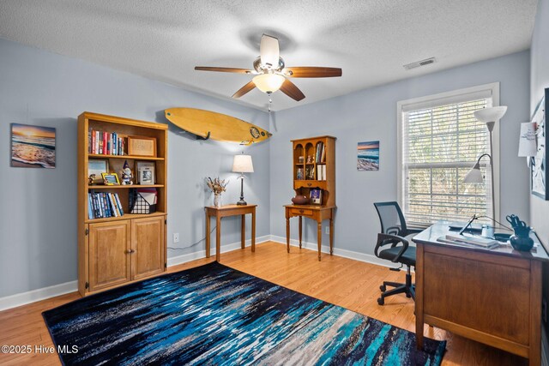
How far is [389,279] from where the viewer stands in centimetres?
316

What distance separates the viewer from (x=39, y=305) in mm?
2539

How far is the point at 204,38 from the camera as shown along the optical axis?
7.96ft

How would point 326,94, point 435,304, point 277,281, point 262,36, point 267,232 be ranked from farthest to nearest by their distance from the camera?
point 267,232 → point 326,94 → point 277,281 → point 262,36 → point 435,304

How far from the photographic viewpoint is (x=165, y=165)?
10.7ft

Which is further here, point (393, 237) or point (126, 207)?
point (126, 207)

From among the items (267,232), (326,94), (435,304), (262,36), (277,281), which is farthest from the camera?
(267,232)

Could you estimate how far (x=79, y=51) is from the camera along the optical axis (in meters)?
2.71

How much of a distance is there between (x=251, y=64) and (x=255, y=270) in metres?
2.52

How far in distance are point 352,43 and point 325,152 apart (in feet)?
5.71

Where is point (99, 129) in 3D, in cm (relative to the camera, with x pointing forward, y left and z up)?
(302, 198, 60)

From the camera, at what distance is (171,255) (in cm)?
368

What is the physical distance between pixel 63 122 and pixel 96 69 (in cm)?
71

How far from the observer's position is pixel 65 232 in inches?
111

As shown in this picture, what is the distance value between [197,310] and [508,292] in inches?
90.4

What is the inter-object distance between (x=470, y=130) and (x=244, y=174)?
322 cm

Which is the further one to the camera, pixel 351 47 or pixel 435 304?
pixel 351 47

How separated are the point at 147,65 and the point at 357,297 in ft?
11.2

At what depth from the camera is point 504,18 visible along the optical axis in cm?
213

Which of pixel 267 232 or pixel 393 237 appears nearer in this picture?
pixel 393 237

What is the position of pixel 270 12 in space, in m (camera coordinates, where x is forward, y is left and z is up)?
(2.05, 0.03, 1.32)

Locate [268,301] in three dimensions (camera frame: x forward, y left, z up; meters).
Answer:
(2.60, 0.06, -1.16)

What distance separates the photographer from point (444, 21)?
2.19 metres
